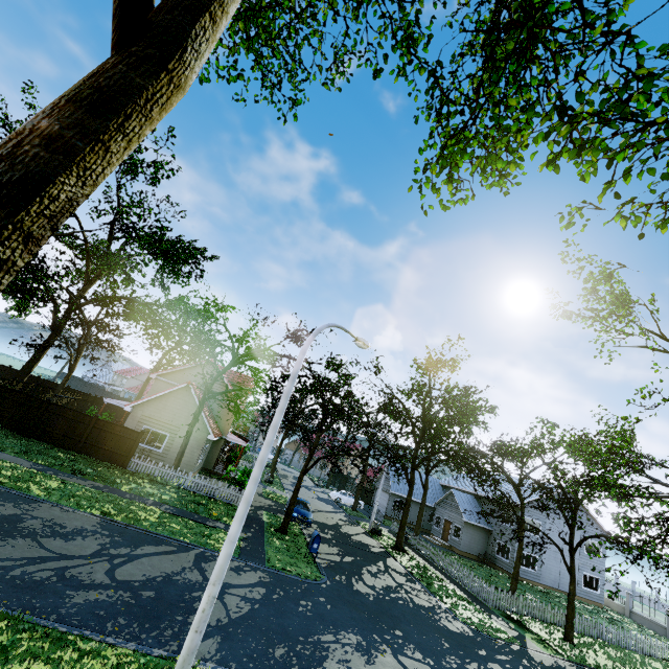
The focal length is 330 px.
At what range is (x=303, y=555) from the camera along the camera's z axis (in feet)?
57.7

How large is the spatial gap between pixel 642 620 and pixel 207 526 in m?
39.7

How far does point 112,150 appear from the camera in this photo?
4.38m

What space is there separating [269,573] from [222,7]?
17.4 metres

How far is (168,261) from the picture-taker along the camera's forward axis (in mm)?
35656

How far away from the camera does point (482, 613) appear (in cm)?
1839

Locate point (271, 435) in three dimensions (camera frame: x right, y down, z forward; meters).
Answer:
(-1.48, 2.36, 7.83)

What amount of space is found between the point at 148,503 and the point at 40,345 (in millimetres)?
21578

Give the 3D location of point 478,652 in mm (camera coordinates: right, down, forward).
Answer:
(5710, 12645, 13289)

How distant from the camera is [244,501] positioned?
7348mm

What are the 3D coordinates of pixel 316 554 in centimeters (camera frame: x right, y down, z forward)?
(-93, 1116, 1697)

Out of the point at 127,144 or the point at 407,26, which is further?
the point at 407,26

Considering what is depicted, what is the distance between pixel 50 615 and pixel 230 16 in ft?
42.2

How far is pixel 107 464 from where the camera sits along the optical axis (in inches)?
812

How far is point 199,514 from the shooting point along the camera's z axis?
58.3ft

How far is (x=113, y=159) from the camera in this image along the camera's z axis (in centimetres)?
443

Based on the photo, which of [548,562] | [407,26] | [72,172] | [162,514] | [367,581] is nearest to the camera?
[72,172]

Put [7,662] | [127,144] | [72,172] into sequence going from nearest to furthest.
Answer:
[72,172]
[127,144]
[7,662]

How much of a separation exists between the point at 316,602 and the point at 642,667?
20.5 meters

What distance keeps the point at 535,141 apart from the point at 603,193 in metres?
1.72

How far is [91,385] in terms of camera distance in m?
68.2

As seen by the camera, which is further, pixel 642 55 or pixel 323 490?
pixel 323 490

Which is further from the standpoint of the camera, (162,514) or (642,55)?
(162,514)
